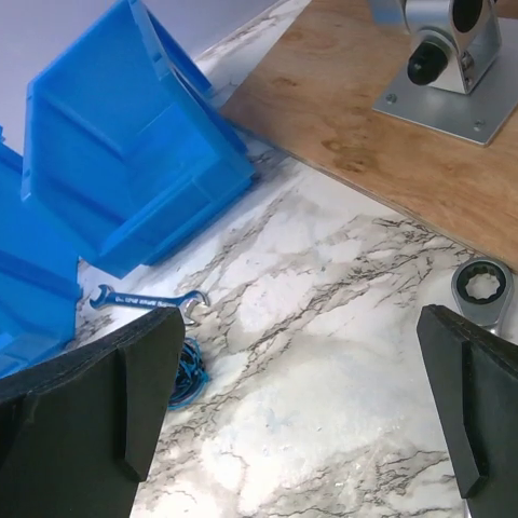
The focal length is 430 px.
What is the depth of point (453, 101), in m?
0.288
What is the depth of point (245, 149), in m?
0.374
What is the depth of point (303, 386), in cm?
26.8
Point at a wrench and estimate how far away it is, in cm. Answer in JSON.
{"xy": [485, 312], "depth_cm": 22.7}
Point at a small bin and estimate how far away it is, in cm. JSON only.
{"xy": [133, 162], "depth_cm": 48.2}
